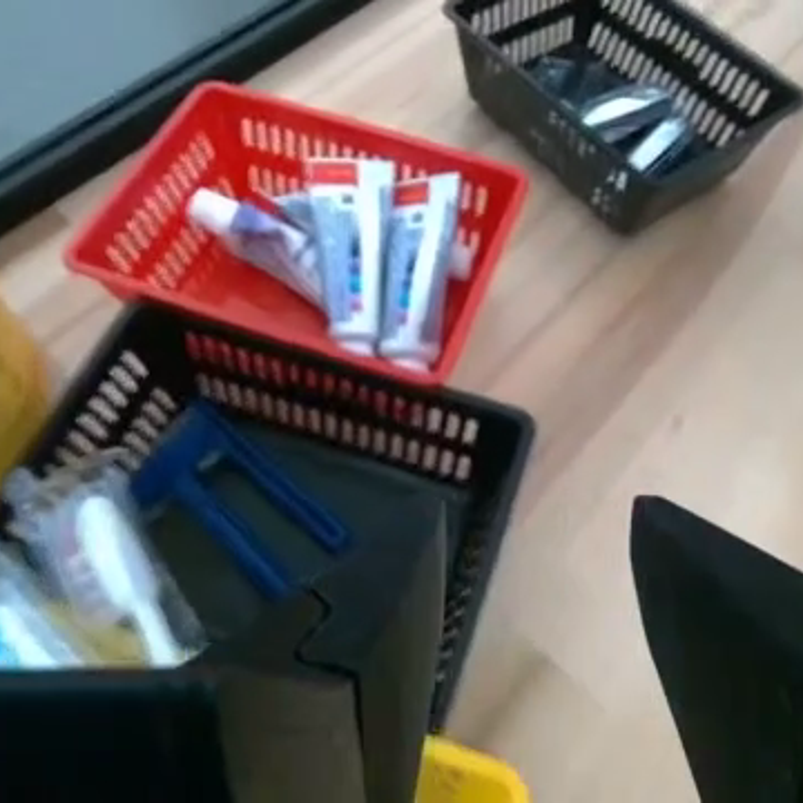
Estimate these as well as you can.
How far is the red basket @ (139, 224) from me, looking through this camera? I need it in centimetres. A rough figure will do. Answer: about 30 cm
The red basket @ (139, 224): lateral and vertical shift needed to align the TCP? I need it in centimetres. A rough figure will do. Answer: 15 cm to the left, then 3 cm up
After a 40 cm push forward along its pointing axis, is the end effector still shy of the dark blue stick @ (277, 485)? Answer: no
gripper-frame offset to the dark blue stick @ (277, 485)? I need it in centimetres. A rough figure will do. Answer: 9 cm to the left, then 7 cm down, then 16 cm forward
